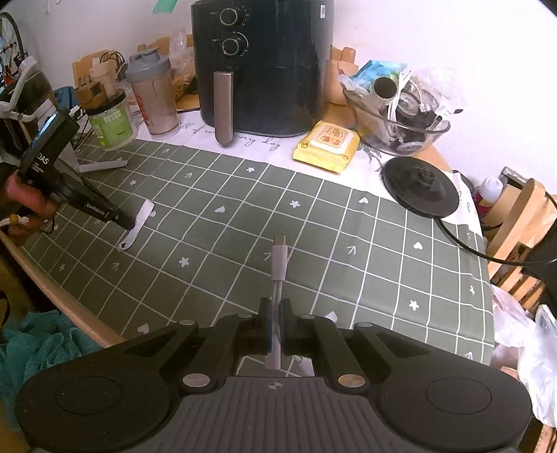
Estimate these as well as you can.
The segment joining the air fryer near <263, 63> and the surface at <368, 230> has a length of 31.4 centimetres.
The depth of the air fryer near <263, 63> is 37.6 centimetres.
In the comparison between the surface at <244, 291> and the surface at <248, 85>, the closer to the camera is the surface at <244, 291>.
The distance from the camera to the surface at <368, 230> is 35.9 centimetres.
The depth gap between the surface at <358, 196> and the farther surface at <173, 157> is 6.3 centimetres.
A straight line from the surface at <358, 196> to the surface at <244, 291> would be 23.1 centimetres long.
